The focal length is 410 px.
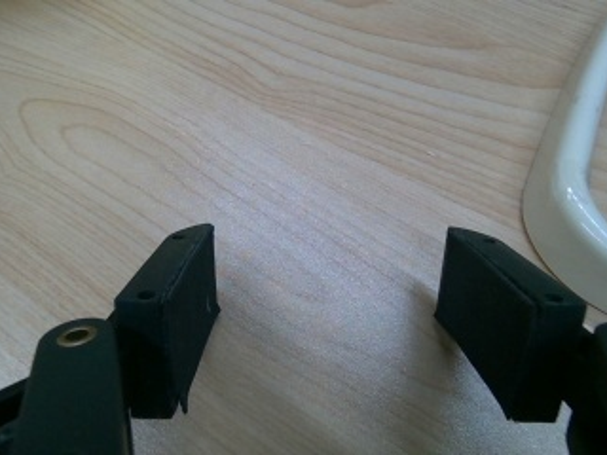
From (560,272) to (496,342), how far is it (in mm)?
54

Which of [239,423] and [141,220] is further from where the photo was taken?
[141,220]

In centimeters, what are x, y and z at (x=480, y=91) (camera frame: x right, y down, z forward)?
(6.5, -5.0, 15.2)

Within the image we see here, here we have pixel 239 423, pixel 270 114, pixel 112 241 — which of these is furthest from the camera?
pixel 270 114

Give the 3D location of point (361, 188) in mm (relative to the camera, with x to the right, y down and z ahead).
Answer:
(18, -12, 127)

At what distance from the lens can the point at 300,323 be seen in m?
0.10

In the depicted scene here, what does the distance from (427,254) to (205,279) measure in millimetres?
64

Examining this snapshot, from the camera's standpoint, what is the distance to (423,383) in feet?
0.32

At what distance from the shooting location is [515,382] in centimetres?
6.7

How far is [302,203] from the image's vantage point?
124 mm

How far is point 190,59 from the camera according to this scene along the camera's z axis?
0.16 m

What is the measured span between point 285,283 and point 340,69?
3.53 inches

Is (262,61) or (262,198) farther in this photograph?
(262,61)

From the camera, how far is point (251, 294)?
0.11m

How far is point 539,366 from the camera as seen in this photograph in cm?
6.5

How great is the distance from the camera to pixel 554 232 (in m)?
0.11

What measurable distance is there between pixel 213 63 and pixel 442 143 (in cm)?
8.9

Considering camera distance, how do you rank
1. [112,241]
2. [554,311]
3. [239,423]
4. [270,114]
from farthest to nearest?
[270,114]
[112,241]
[239,423]
[554,311]

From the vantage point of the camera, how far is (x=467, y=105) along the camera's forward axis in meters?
0.15

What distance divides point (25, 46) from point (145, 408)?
0.524ft

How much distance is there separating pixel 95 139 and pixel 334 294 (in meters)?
0.09

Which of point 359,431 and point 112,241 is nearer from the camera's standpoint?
point 359,431

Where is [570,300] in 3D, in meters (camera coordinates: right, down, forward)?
(0.040, 0.011, 0.063)
